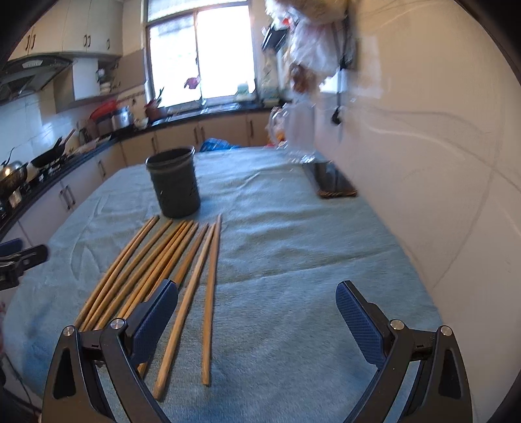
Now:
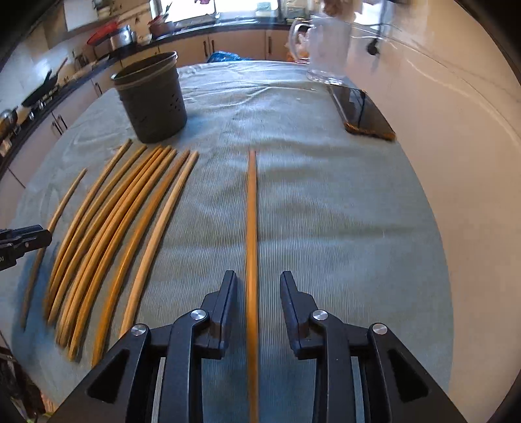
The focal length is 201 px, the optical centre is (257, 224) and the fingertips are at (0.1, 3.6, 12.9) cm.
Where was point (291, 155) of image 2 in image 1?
[281, 221]
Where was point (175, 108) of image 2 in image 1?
[193, 192]
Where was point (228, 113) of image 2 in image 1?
[231, 196]
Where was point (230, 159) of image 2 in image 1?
[239, 228]
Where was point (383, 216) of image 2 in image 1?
[352, 248]
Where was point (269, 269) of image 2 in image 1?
[276, 290]
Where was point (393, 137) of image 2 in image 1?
[355, 193]
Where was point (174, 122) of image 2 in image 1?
[192, 204]
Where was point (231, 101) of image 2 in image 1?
[231, 186]
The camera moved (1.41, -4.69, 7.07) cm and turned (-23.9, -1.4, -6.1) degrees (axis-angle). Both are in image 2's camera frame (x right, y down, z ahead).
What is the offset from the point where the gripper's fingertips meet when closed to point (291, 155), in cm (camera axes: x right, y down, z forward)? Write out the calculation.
Same point in image 1: (281, 221)
Lens distortion: too large to triangulate
Estimated depth ≈ 19.2 cm
Right of the camera ≈ 3.5 cm
Down from the camera ≈ -7.0 cm
From the fingertips = (right, down, depth) - fingertips = (3.5, -7.0, 19.2) - (0.1, 3.6, 12.9) = (3.4, -10.6, 6.3) cm
Would the fingertips close on that exact spot? no
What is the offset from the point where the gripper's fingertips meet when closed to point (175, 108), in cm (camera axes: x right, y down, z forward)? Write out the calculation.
Same point in image 1: (193, 192)
Lens distortion: too large to triangulate
Estimated depth ≈ 19.2 cm
Right of the camera ≈ -9.6 cm
Down from the camera ≈ -13.7 cm
From the fingertips = (right, down, depth) - fingertips = (-9.6, -13.7, 19.2) - (0.1, 3.6, 12.9) = (-9.7, -17.3, 6.3) cm
Would the fingertips close on that exact spot? no
